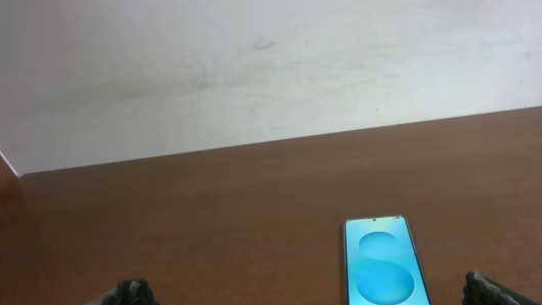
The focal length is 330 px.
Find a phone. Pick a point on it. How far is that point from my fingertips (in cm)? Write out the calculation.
Where the fingertips would meet: pixel (308, 295), depth ≈ 9.5 cm
Phone: pixel (388, 304), depth ≈ 27.9 cm
Ahead = object depth − fingertip depth = 27.9 − 9.5 = 18.4 cm
Right of the fingertips ≈ 6.6 cm
Down from the fingertips ≈ 7.3 cm
Straight-line distance = √(ahead² + right² + down²) = √(18.4² + 6.6² + 7.3²) = 20.9 cm
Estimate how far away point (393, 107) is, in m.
0.607
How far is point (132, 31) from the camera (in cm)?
52.3
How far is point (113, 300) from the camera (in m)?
0.078
